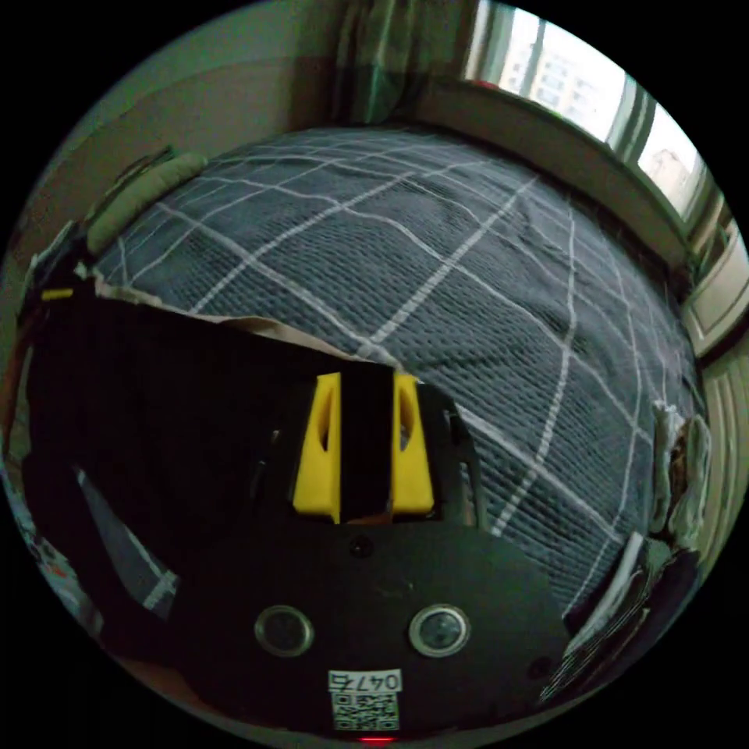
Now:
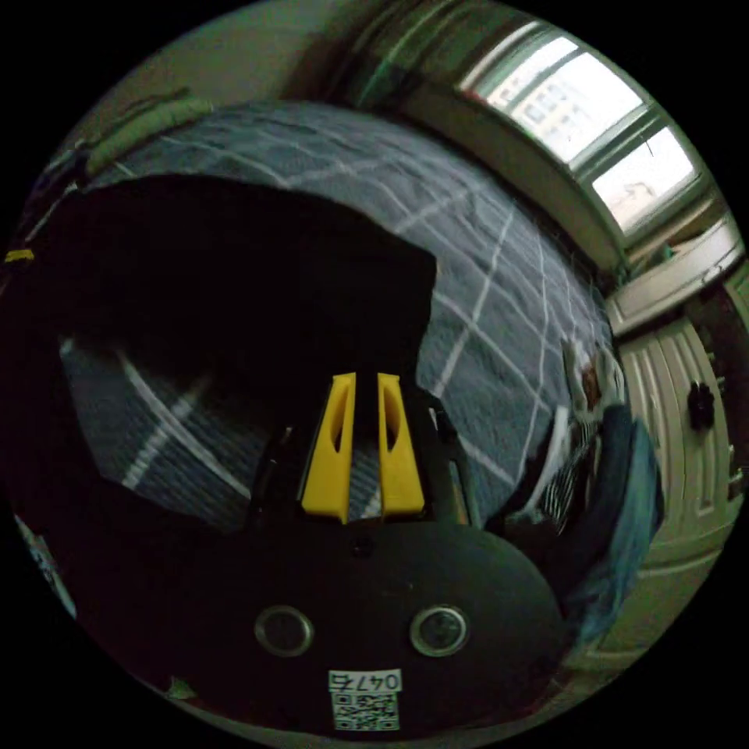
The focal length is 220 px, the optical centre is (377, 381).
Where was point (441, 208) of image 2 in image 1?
[487, 233]
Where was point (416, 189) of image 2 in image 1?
[450, 213]
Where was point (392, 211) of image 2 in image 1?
[409, 263]
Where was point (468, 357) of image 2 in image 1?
[521, 526]
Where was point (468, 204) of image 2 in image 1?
[520, 217]
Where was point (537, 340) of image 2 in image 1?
[627, 429]
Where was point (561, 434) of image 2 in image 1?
[624, 578]
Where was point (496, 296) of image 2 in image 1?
[579, 379]
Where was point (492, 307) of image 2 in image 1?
[573, 405]
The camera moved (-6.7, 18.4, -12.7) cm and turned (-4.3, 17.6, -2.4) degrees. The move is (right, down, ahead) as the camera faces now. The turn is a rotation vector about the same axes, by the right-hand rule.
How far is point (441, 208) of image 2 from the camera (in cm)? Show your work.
In image 1: (487, 233)
Lens distortion: too large to triangulate
Estimated depth: about 50.4 cm
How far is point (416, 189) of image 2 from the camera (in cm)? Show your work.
In image 1: (450, 213)
Lens distortion: too large to triangulate
Estimated depth: about 48.9 cm
